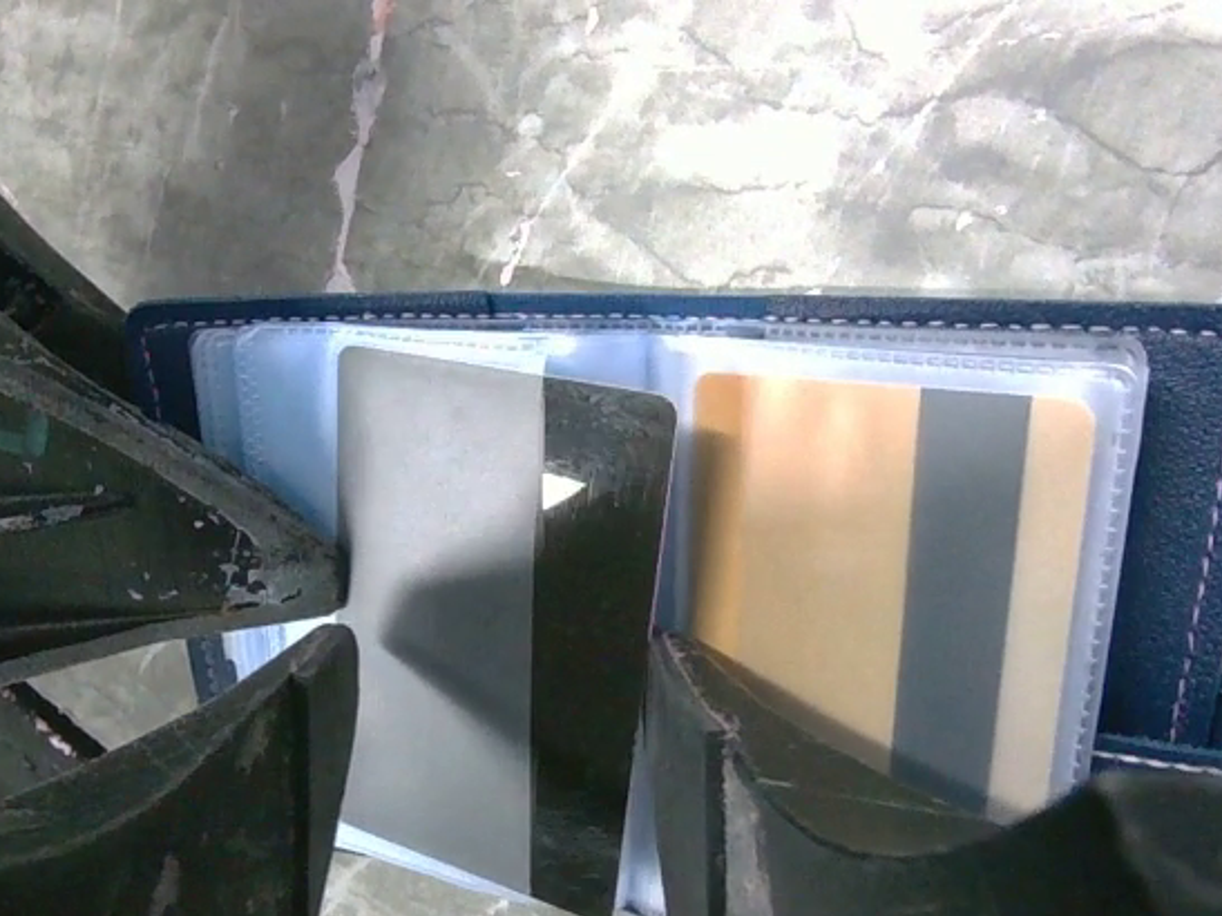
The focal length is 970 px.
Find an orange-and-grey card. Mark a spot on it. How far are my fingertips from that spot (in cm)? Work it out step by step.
Where the fingertips would meet: at (498, 653), depth ≈ 14.9 cm
Orange-and-grey card: at (890, 497), depth ≈ 11.8 cm
Forward = object depth - fingertip depth = 11.8 - 14.9 = -3.1 cm
Right of the fingertips ≈ 4.9 cm
Down from the fingertips ≈ -2.3 cm
Total distance = sqrt(forward^2 + right^2 + down^2) = sqrt((-3.1)^2 + 4.9^2 + (-2.3)^2) = 6.2 cm
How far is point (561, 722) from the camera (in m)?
0.148
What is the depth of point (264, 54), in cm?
17.3
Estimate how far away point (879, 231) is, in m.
0.125
